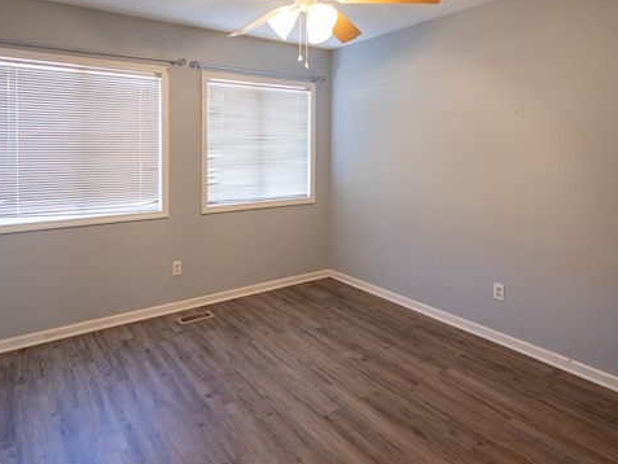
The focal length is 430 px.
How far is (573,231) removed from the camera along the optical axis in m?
2.85

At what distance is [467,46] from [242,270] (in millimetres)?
2664

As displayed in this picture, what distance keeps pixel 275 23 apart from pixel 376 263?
2.56 meters

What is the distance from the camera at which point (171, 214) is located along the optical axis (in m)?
3.62

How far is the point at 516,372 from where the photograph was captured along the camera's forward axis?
114 inches

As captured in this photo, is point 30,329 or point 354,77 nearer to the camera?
point 30,329

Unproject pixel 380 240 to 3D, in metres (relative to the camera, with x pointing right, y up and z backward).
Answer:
(0.67, -0.08, -4.19)

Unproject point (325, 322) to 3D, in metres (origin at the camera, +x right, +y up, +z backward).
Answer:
(0.13, -0.74, -3.62)

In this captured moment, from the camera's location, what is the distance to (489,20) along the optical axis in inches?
123

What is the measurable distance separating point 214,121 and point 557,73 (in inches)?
102

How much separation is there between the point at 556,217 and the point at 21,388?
3483mm

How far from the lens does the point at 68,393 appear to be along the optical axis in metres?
2.44

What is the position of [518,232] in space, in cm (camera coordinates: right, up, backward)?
(145, 0, -313)

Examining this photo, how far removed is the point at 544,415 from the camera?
2.43 meters

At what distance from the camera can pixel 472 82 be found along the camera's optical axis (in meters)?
3.29

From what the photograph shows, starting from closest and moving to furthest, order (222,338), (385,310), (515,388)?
(515,388) → (222,338) → (385,310)

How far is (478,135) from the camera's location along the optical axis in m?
3.29

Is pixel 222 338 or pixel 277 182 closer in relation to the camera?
pixel 222 338

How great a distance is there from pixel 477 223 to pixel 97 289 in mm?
2973

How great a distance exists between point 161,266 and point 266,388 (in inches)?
61.5

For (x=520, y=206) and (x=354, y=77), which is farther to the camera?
(x=354, y=77)

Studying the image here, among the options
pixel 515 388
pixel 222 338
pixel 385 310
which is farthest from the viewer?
pixel 385 310

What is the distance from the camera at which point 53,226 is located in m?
3.02
